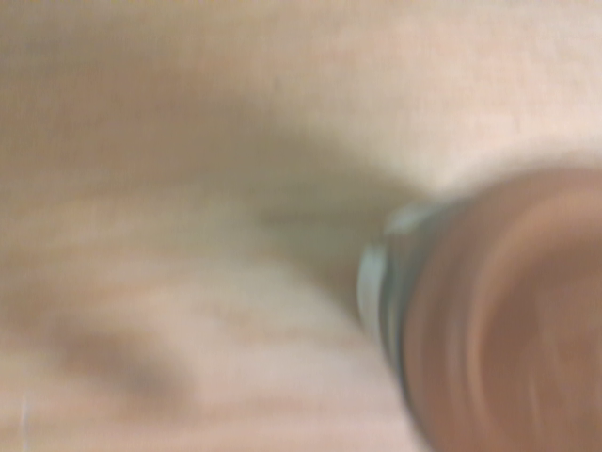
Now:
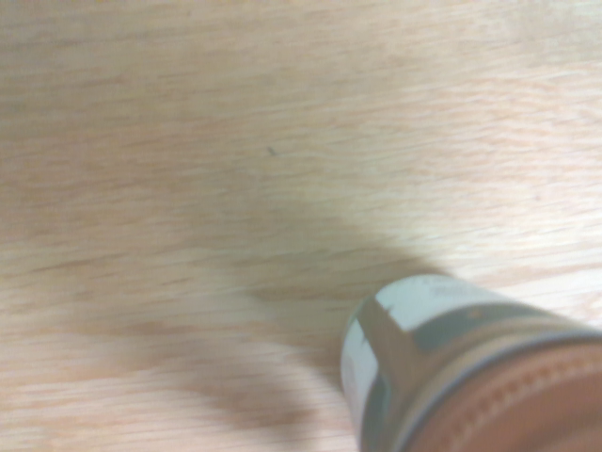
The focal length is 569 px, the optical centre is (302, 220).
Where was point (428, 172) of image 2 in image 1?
[420, 111]
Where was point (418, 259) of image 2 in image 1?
[411, 191]
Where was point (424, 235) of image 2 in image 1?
[417, 169]
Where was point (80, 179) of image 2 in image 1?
[103, 118]
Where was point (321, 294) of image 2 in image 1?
[322, 223]
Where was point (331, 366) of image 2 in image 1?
[332, 289]
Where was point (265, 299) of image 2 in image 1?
[272, 228]
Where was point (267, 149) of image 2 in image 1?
[273, 90]
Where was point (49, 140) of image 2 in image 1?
[76, 83]
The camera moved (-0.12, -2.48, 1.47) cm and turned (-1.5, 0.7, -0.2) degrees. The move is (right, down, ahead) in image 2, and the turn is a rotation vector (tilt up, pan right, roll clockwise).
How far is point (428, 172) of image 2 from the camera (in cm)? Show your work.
In image 1: (420, 111)
Lens distortion: small
Corrected for the turn = (420, 111) rotated by (1.5, -0.7, 0.2) degrees = (414, 96)
Parallax in y = 96 − 172 = -76 px
Pixels from centre = 96 − 220 = -124 px
Depth = (focal length × move down − pixels from centre × move ahead) ÷ parallax = (569 × (-2.48) − (-124) × 1.47) ÷ (-76) = (-1411.12 − (-182.28)) ÷ (-76) = -1228.84 ÷ (-76) = 16.2 cm
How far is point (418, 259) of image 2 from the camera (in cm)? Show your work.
In image 1: (411, 191)
Lens distortion: small
Corrected for the turn = (411, 191) rotated by (1.5, -0.7, 0.2) degrees = (404, 176)
Parallax in y = 176 − 259 = -83 px
Pixels from centre = 176 − 220 = -44 px
Depth = (focal length × move down − pixels from centre × move ahead) ÷ parallax = (569 × (-2.48) − (-44) × 1.47) ÷ (-83) = (-1411.12 − (-64.68)) ÷ (-83) = -1346.44 ÷ (-83) = 16.2 cm
